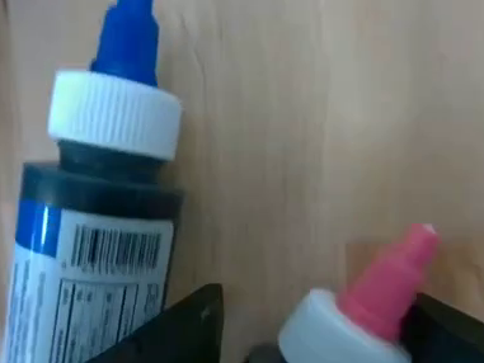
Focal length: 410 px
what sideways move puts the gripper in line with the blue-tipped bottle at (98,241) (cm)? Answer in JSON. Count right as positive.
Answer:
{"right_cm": -4.4}
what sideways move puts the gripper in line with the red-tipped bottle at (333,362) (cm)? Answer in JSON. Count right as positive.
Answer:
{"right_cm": 0.2}
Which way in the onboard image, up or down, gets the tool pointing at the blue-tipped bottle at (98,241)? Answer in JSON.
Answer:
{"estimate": "up"}
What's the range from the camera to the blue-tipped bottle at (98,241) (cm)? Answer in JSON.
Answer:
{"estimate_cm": 8.1}
